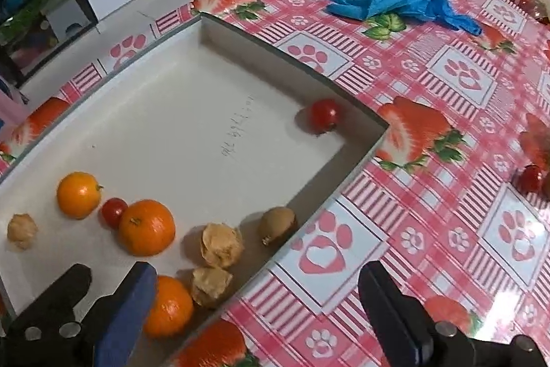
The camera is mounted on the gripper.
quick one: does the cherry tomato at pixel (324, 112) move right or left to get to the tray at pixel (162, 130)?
left
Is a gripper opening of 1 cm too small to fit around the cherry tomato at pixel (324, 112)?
Yes.
